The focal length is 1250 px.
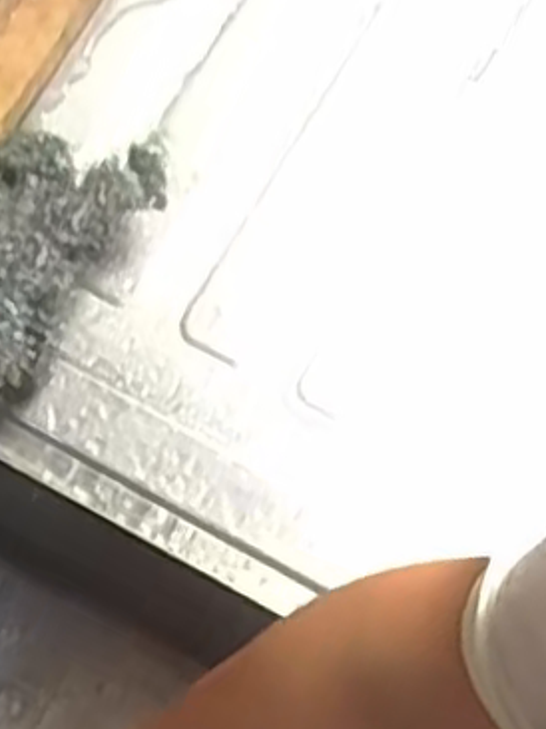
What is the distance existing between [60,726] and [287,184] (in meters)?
0.408

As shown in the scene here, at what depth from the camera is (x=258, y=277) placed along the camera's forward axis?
22.52 inches

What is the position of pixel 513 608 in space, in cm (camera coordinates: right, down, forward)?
(6.3, 6.4, 32.8)

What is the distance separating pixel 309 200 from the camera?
514mm

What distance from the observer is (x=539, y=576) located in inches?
12.83

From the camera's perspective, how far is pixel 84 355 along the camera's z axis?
57.9 centimetres

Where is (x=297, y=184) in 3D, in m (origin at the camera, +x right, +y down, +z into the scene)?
(0.009, -0.070, 0.505)

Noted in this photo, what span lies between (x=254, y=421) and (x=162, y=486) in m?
0.057

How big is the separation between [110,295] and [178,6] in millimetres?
187

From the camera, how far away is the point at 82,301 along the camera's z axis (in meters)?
0.596

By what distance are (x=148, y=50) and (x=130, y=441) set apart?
239 mm

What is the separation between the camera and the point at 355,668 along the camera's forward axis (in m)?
0.365

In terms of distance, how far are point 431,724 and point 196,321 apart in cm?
29.7

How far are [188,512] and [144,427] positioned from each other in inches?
1.76

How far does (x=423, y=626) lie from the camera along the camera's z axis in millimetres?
362

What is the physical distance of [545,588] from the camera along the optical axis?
32.0cm

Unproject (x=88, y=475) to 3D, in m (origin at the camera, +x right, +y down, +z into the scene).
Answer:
(-0.083, 0.050, 0.559)

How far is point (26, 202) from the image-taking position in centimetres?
56.4
